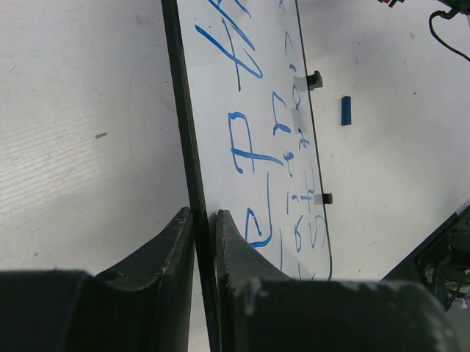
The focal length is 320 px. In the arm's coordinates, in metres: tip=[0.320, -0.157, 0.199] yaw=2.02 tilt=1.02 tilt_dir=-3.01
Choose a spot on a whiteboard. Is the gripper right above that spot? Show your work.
Whiteboard: at (240, 34)
Spot straight below the gripper: (128, 206)
Gap right in the picture ~ 0.037 m
Gap up in the picture ~ 0.112 m
Picture right, in the arm's axes = (cos(yaw), sin(yaw)) = (cos(2.02), sin(2.02)) = (-0.434, 0.901)
Picture up, in the arm's axes = (-sin(yaw), cos(yaw)) = (-0.901, -0.434)
Move = gap right * picture right + gap up * picture up = 0.037 * (-0.434, 0.901) + 0.112 * (-0.901, -0.434) = (-0.117, -0.015) m
New position = tip + move = (0.320, -0.157) + (-0.117, -0.015) = (0.203, -0.172) m
Distance to move = sqrt((-0.117)**2 + (-0.015)**2) = 0.118 m
Lined up (within 0.02 m)? 0.118 >= 0.02, so no
